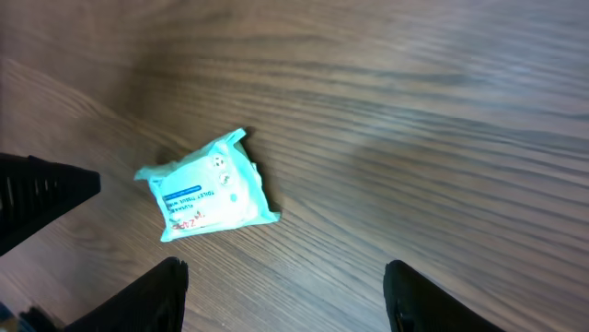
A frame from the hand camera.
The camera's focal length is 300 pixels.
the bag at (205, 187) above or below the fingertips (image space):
above
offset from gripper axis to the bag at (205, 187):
6.9 cm left and 4.4 cm down
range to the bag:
23.7 cm
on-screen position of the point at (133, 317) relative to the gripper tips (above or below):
below
